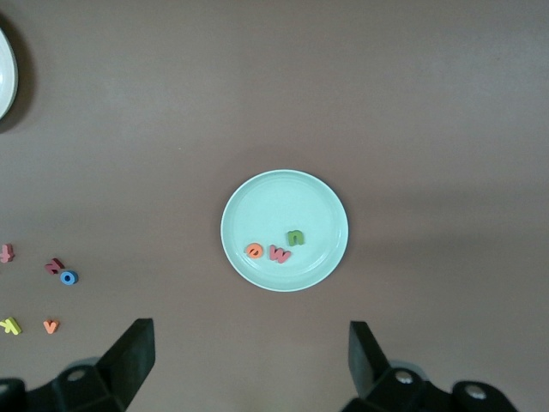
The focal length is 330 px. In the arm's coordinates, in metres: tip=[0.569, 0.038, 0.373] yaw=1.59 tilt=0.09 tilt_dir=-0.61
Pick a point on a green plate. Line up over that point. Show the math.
Green plate: at (257, 207)
Spot straight below the gripper: (280, 200)
Offset right in the picture ~ -0.036 m
Offset up in the picture ~ -0.010 m
Picture right, in the arm's axes = (cos(yaw), sin(yaw)) = (cos(1.59), sin(1.59)) = (-0.019, 1.000)
Picture up, in the arm's axes = (-sin(yaw), cos(yaw)) = (-1.000, -0.019)
Move = offset right * picture right + offset up * picture up = -0.036 * (-0.019, 1.000) + (-0.010) * (-1.000, -0.019) = (0.011, -0.036) m
Target = tip + move = (0.569, 0.038) + (0.011, -0.036) = (0.580, 0.002) m
Distance to move = sqrt(0.011**2 + (-0.036)**2) = 0.038 m
Already lined up (within 0.02 m)? 0.038 >= 0.02, so no
